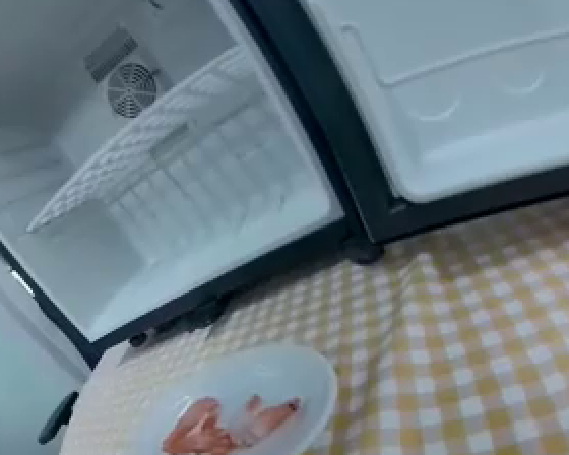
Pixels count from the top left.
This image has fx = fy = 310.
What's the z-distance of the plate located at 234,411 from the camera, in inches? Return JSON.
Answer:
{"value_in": 7.4}
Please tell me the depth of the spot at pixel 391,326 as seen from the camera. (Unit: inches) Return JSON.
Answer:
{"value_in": 7.7}
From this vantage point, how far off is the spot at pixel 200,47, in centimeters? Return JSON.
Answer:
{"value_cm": 43.2}
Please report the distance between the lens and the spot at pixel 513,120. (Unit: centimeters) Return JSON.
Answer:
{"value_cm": 17.9}
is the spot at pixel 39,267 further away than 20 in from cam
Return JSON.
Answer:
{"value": false}
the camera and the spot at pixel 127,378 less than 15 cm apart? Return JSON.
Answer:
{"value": false}
